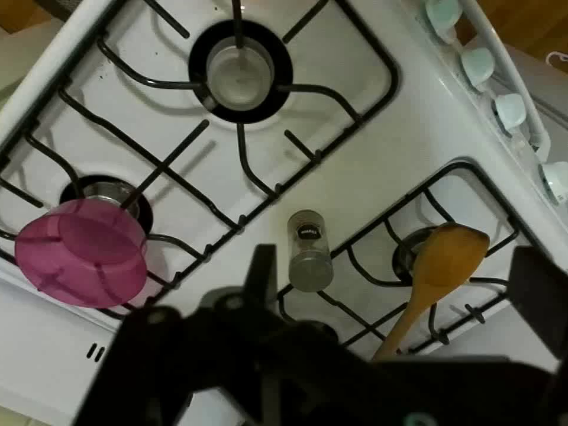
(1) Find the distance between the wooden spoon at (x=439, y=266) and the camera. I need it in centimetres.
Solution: Relative to the camera, the wooden spoon at (x=439, y=266) sits at a depth of 48.7 centimetres.
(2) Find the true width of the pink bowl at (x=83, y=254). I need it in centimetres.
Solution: Width-wise, the pink bowl at (x=83, y=254) comes in at 12.0 centimetres.
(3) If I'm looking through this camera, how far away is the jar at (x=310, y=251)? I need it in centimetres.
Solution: The depth of the jar at (x=310, y=251) is 41.9 centimetres.
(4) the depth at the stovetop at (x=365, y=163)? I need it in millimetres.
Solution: The depth of the stovetop at (x=365, y=163) is 457 millimetres.
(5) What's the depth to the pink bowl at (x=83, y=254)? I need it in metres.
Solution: From where the picture was taken, the pink bowl at (x=83, y=254) is about 0.433 metres away.
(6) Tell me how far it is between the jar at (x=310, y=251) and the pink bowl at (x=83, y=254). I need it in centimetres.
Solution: The estimated distance from the pink bowl at (x=83, y=254) to the jar at (x=310, y=251) is 22.7 centimetres.
